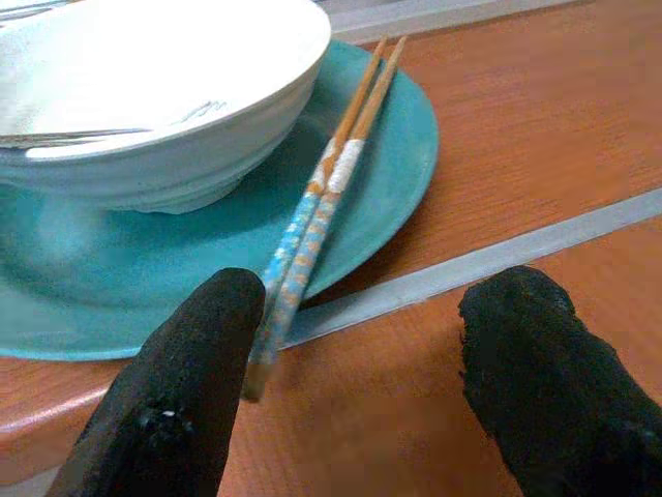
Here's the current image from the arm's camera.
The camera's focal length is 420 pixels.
<question>What's the distance between the spot at 228,445 and the spot at 558,82, in centimetres? Roughly is fine.</question>
<answer>28</answer>
<question>What's the distance to the spot at 558,82 from the camera position, in centimetres? Roughly is fine.</question>
<answer>26</answer>
<question>Tell me the distance from the viewpoint to the spot at 20,303. Give it in centimetres. Roughly is fine.</question>
<answer>14</answer>
<question>Now determine: the spot at 308,246 or the spot at 228,445, which is farther from the camera?</question>
<answer>spot at 308,246</answer>
<question>What distance separates the spot at 265,129 from the spot at 20,303, in centimetres? Roughly is fine.</question>
<answer>10</answer>
